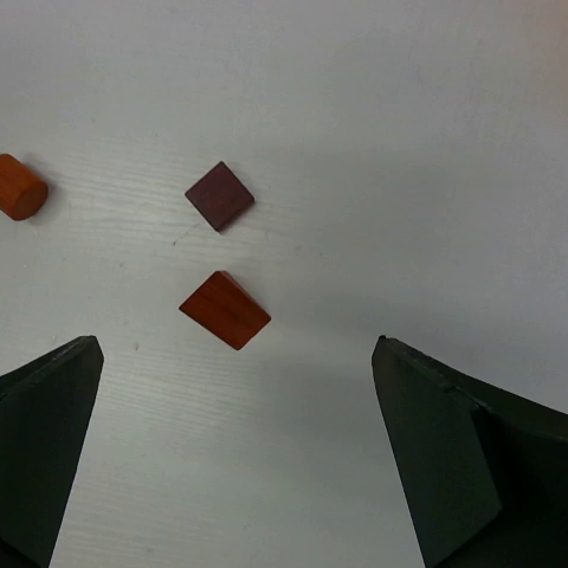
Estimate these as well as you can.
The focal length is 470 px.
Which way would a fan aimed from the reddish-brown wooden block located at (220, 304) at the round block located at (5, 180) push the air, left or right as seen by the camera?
left
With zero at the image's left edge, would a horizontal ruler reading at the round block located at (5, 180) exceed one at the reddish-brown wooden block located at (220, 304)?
no
